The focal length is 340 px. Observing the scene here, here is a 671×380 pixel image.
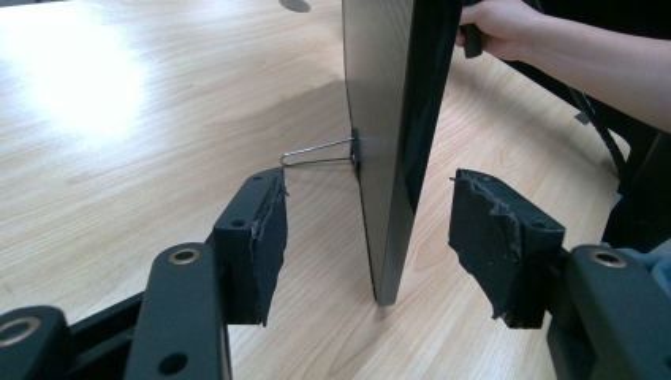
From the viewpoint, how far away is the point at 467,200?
99 mm

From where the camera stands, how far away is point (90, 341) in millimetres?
62

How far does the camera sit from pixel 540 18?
0.416m

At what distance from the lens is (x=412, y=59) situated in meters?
0.102

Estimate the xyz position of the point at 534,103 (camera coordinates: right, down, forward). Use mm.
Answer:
(311, -135, 534)

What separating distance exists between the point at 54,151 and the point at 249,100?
6.75 inches

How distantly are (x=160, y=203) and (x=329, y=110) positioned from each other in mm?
205

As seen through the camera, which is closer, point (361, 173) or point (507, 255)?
point (507, 255)

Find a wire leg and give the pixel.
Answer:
(317, 154)

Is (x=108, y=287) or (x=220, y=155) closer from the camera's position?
(x=108, y=287)

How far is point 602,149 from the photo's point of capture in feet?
1.636

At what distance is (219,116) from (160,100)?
5.6 centimetres

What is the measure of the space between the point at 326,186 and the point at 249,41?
23.7cm

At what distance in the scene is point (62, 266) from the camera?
0.705 feet

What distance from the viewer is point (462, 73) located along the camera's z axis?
0.532 meters

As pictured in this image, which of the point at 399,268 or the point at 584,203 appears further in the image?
the point at 584,203

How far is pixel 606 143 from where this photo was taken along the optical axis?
0.467 meters

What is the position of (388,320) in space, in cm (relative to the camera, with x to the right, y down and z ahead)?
(3.9, 9.5, 25.0)
